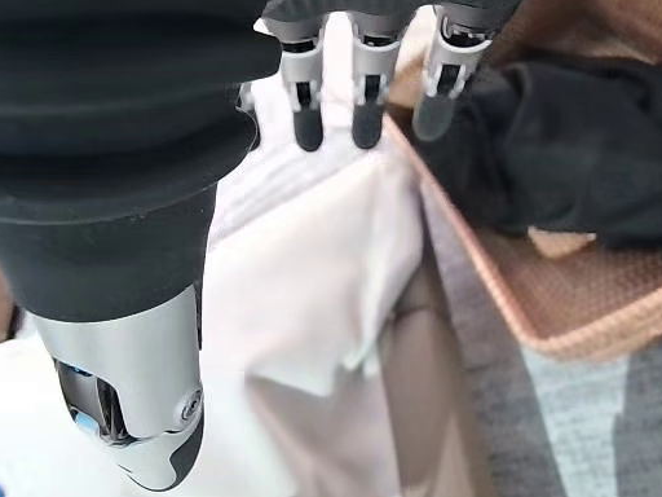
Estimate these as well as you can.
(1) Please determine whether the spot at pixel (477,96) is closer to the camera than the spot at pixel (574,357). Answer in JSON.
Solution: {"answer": false}
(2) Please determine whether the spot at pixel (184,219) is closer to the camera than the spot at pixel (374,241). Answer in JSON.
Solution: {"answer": true}
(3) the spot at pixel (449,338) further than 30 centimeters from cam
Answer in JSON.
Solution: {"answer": true}
